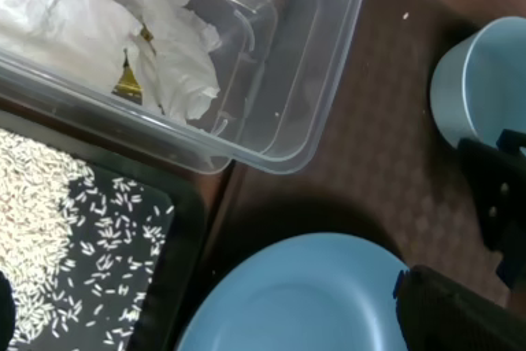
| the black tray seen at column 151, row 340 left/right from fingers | 0.033 m left. |
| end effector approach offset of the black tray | 0.129 m. |
